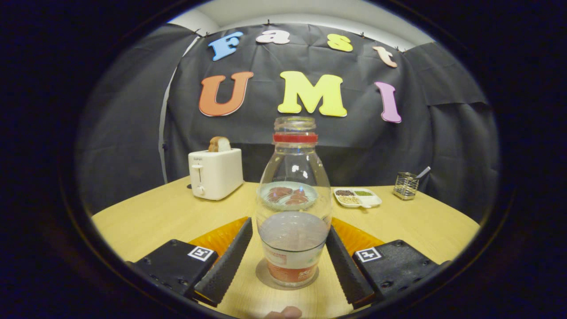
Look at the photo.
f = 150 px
Where is the bottle located with respect to the camera? Answer as x, y, z in millimeters, with axes x right, y down, z forward. Answer: (5, 19, 94)
The camera defines the axes x right, y down, z forward. What's the position of the toaster relative to it in millimeters? Answer: (-205, 5, 380)
